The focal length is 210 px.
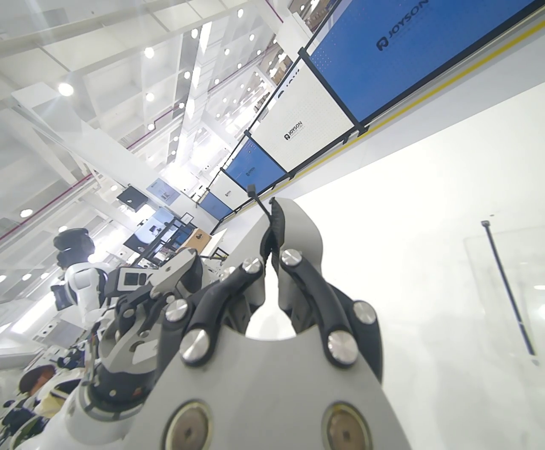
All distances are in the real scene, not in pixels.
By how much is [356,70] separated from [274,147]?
4.561 feet

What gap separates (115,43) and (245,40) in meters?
4.486

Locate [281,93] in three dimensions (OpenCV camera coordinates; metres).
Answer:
(0.075, -1.480, 2.321)

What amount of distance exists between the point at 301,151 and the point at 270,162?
59.6 cm

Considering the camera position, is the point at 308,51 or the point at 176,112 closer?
the point at 308,51

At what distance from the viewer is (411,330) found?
0.643ft

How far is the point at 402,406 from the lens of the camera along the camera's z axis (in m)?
0.164

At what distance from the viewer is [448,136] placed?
0.328 metres

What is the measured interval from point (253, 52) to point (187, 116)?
371.6 centimetres

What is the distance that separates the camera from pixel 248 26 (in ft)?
22.659

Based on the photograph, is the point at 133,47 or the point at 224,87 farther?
the point at 224,87

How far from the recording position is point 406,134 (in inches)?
60.86

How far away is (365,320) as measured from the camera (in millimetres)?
74

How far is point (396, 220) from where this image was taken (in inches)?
11.84

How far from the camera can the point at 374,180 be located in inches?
16.15

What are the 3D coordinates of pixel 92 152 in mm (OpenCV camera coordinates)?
(-4166, -1444, 4276)

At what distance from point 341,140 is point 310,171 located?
0.533 metres

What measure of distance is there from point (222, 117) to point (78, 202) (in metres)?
5.419

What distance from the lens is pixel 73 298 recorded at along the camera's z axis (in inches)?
49.64

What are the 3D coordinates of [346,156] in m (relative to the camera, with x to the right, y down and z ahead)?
(0.772, -0.645, 2.094)

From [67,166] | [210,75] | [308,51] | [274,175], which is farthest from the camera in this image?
[210,75]

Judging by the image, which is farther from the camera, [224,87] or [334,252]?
[224,87]

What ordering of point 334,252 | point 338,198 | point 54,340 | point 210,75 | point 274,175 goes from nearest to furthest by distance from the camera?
point 334,252 < point 338,198 < point 274,175 < point 54,340 < point 210,75
